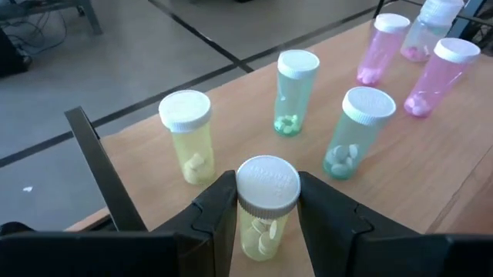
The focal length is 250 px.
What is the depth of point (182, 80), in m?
1.918
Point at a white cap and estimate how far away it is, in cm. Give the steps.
Pixel: (267, 177)
Edges: (268, 155), (268, 218)
Size in the image = 218 - 155 = 63 px
True size ~ 2.6 cm
Distance = focal length * true size / size in the image = 250 * 2.6 / 63 = 10.3 cm
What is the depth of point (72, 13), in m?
2.663
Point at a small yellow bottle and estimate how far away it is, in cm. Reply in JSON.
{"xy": [186, 110], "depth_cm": 12.9}
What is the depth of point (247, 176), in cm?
9.9
